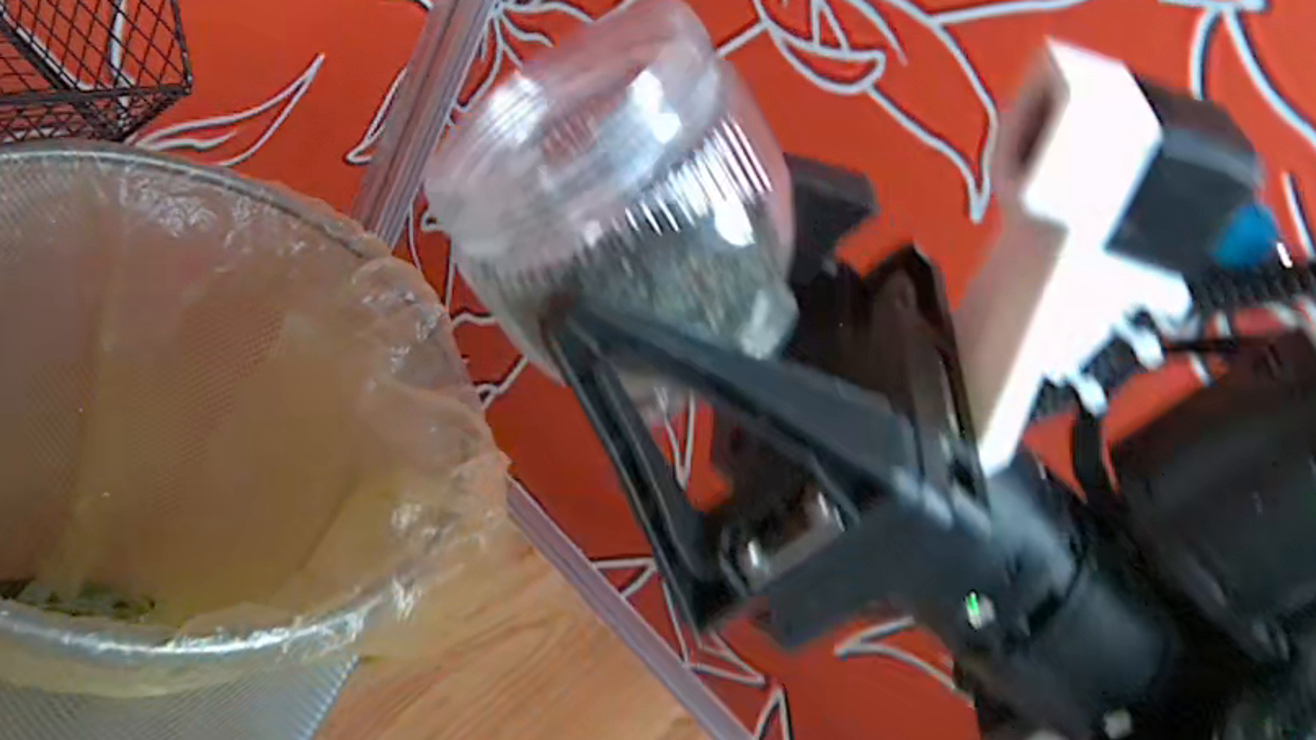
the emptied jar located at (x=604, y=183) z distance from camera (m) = 0.234
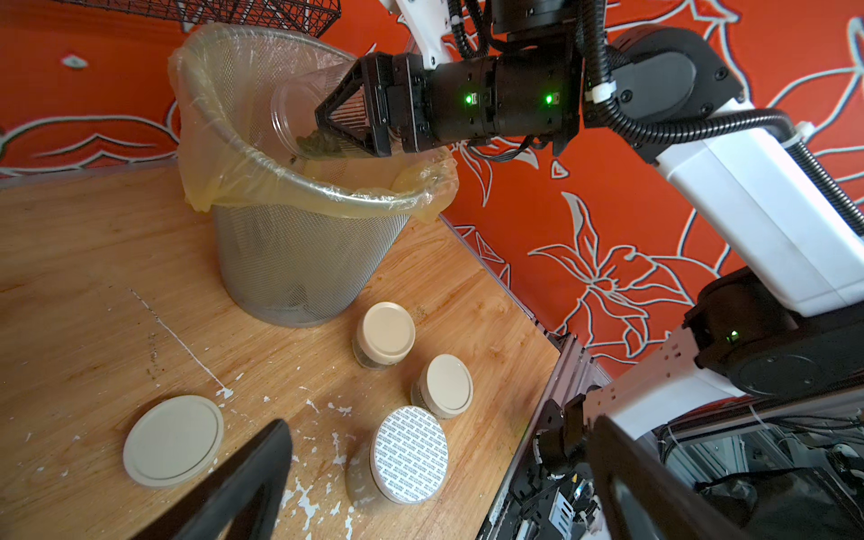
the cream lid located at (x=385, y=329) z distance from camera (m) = 0.433
